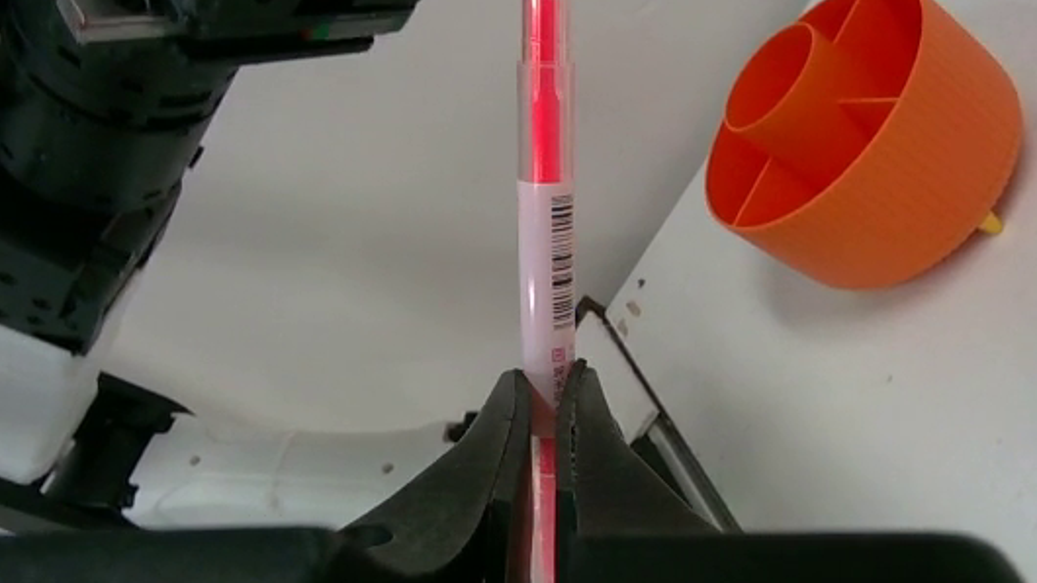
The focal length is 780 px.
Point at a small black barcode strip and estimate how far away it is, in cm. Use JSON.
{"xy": [564, 206], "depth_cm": 13.3}
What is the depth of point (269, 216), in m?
0.652
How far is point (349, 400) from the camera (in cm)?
73.3
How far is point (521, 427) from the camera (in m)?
0.111
